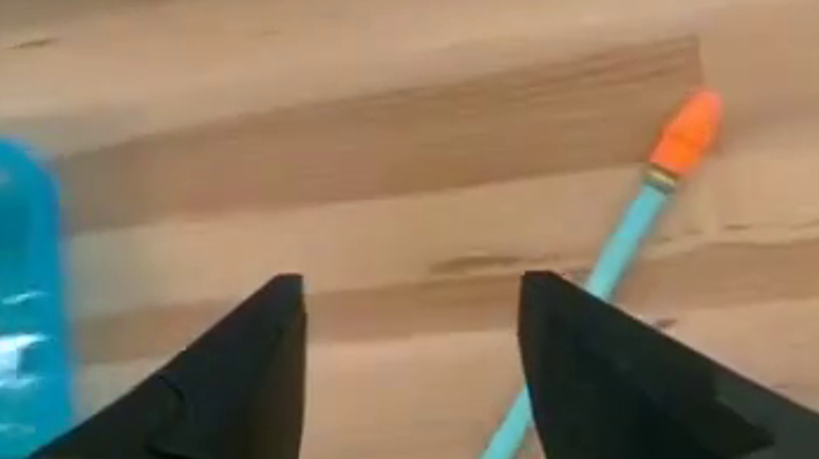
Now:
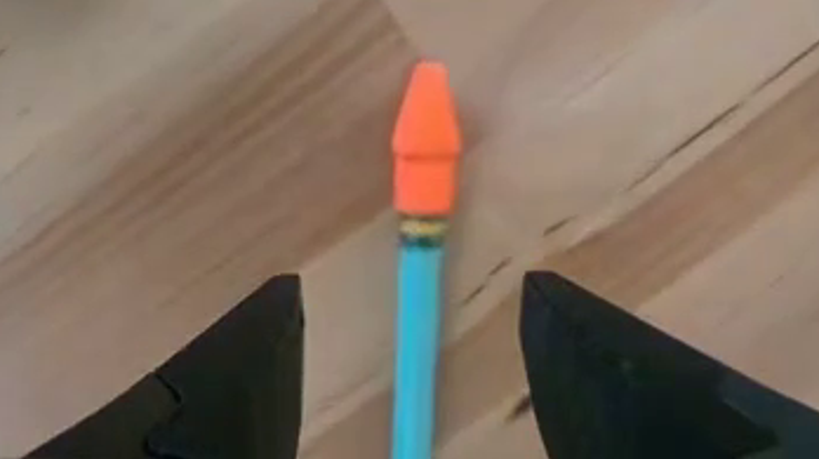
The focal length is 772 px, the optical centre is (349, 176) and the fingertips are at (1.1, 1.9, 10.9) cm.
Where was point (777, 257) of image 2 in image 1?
out of view
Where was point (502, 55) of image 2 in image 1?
[752, 113]
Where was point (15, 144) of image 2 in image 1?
[463, 33]
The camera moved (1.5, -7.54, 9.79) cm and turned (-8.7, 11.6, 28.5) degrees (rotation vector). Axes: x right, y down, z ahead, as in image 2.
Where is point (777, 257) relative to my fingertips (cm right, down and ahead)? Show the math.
In image 1: out of view, so can't triangulate
Estimated depth ≈ 15.3 cm
Right of the camera = (x − centre x) × depth ÷ focal length = (777 − 349) × 15.3 ÷ 772 = 8.5 cm
Down from the camera = (y − centre y) × depth ÷ focal length = (257 − 176) × 15.3 ÷ 772 = 1.6 cm
Offset = (right, down, depth) − fingertips = (8.5, 1.6, 15.3) − (1.1, 1.9, 10.9) = (7.4, -0.3, 4.4) cm
Between the fingers? no
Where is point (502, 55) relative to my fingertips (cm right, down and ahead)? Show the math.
In image 1: (752, 113)
Lens distortion: small
Corrected for the turn = (752, 113) rotated by (8.7, -11.6, -28.5) degrees = (485, -138)
Parallax in y = -138 − 55 = -193 px
Pixels from centre = -138 − 176 = -314 px
Depth = (focal length × move down − pixels from centre × move ahead) ÷ parallax = (772 × (-7.54) − (-314) × 9.79) ÷ (-193) = (-5820.88 − (-3074.06)) ÷ (-193) = -2746.82 ÷ (-193) = 14.2 cm
Right of the camera = (x − centre x) × depth ÷ focal length = (502 − 349) × 14.2 ÷ 772 = 2.8 cm
Down from the camera = (y − centre y) × depth ÷ focal length = (55 − 176) × 14.2 ÷ 772 = -2.2 cm
Offset = (right, down, depth) − fingertips = (2.8, -2.2, 14.2) − (1.1, 1.9, 10.9) = (1.7, -4.1, 3.3) cm
Between the fingers? no
